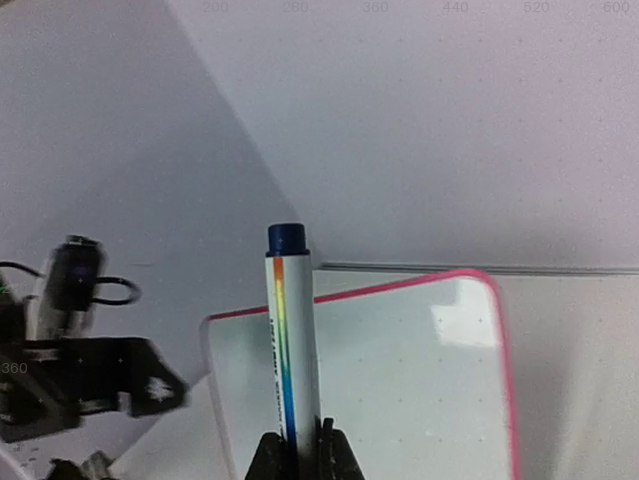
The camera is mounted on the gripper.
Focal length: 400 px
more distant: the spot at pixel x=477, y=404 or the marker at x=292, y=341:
the spot at pixel x=477, y=404
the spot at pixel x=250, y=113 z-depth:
834 mm
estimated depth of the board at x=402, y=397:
288 mm
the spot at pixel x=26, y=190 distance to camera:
639 mm
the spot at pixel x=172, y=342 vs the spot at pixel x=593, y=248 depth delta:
327 mm
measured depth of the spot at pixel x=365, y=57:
575 mm
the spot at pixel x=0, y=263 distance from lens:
598 mm
